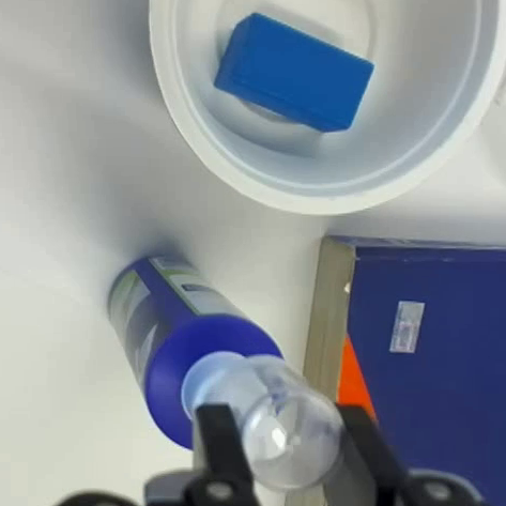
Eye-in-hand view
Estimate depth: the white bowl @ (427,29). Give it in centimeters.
The depth is 37 centimeters.
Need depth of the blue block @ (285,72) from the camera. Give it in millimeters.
It's 354 millimeters away.
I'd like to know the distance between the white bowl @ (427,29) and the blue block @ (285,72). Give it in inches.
Best guess: 3 inches.
